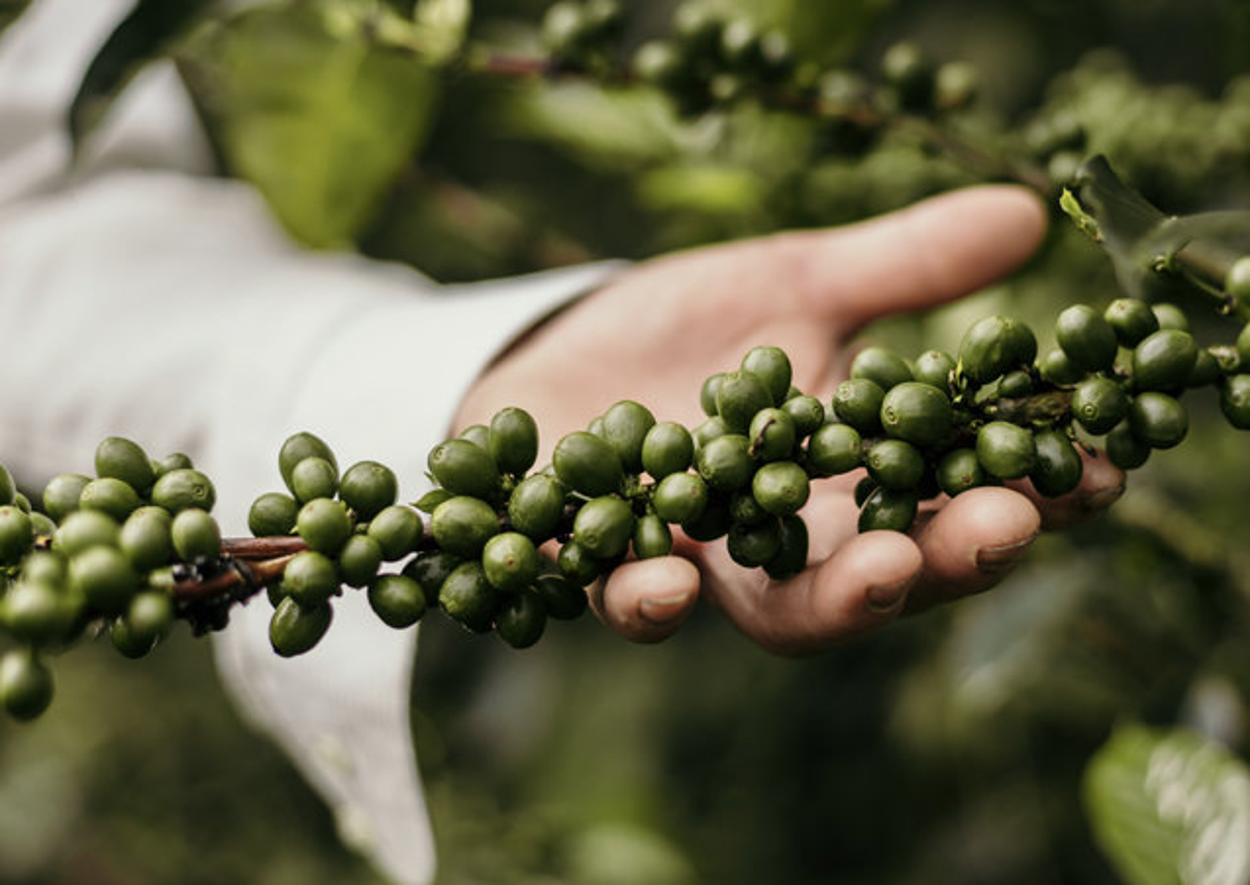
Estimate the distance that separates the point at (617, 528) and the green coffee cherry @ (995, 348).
Approx. 83 millimeters
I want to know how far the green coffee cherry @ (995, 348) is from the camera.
Approx. 285 millimeters
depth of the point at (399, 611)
Approx. 277 millimeters
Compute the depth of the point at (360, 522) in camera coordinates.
Approx. 286 millimeters
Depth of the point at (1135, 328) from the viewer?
Approx. 292 millimeters
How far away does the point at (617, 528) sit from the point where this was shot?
Approx. 280 millimeters
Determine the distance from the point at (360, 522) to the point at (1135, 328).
Approx. 160 millimeters
